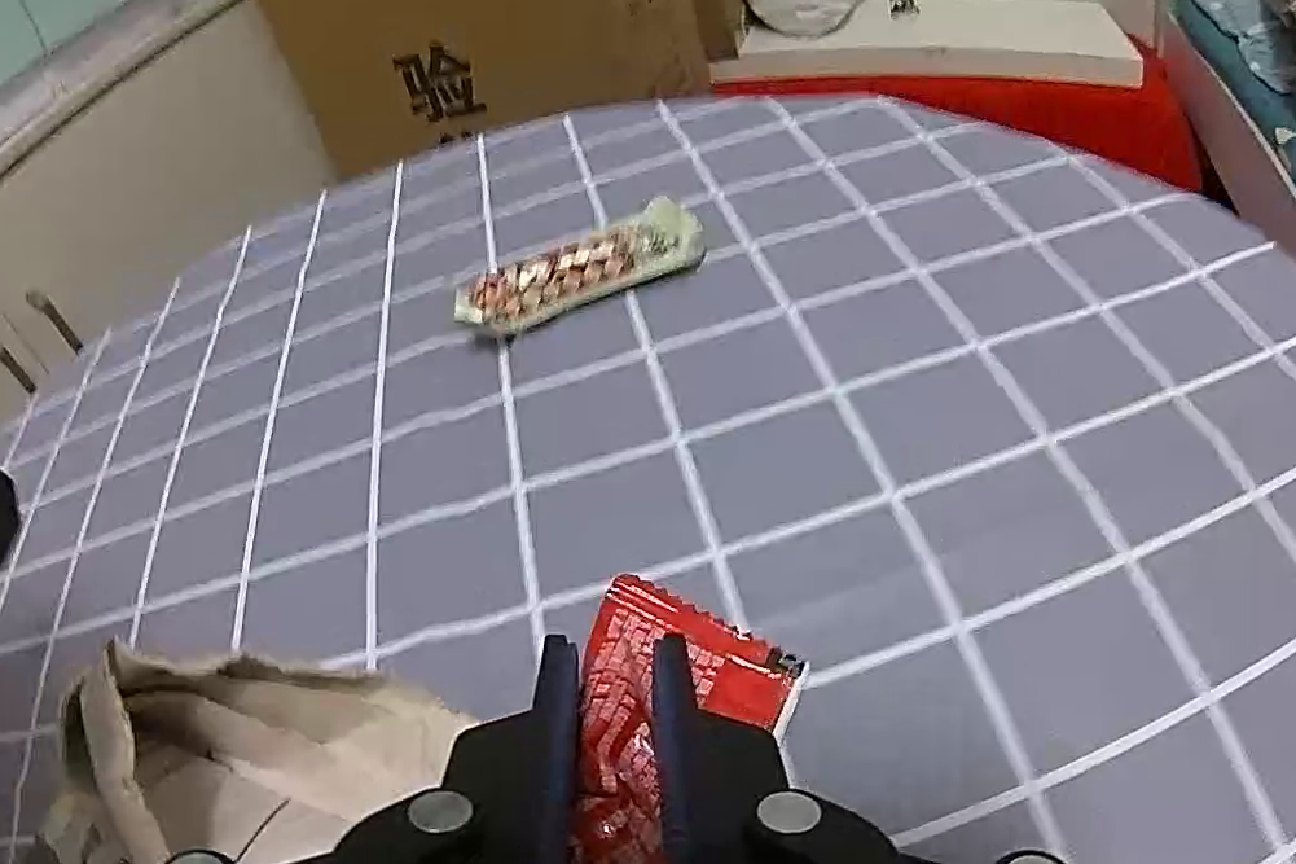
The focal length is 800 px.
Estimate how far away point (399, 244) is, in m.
0.284
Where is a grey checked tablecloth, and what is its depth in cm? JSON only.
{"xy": [997, 439], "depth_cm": 16.0}
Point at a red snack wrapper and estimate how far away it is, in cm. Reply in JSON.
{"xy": [627, 762], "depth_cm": 11.4}
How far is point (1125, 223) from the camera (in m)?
0.195
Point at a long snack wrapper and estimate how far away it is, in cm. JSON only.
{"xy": [578, 270], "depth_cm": 22.3}
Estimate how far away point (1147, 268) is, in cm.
18.1
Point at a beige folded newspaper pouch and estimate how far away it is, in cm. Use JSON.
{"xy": [245, 762], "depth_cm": 13.8}
